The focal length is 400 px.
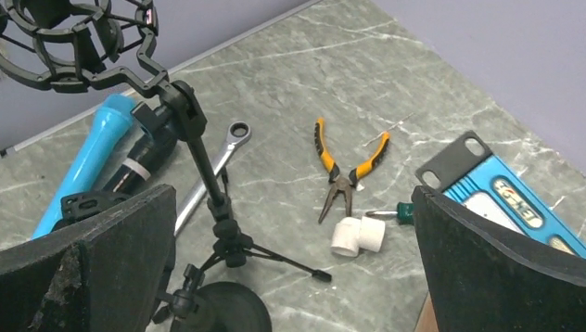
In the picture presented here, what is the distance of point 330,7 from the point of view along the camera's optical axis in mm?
712

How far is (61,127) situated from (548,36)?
2.266ft

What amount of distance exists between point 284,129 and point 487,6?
0.34m

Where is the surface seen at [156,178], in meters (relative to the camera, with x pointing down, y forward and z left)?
(0.016, 0.544, 0.182)

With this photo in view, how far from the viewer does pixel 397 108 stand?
1.986 feet

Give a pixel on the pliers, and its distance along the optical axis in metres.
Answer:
(342, 182), 0.531 metres

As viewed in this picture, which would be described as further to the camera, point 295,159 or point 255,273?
point 295,159

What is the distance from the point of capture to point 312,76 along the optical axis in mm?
632

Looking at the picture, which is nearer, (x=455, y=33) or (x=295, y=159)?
(x=295, y=159)

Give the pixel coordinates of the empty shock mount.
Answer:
(66, 24)

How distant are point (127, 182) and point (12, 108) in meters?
0.22

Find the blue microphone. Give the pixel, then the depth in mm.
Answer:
(88, 158), 520 mm

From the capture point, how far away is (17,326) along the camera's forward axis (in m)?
0.07

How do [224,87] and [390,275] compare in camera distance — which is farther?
[224,87]

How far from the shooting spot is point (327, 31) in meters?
0.68

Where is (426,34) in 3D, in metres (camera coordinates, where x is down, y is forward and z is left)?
(-0.223, 0.663, -0.228)

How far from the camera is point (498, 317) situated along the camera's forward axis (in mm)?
82

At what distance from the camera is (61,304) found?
0.278 feet

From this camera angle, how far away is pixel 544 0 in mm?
474
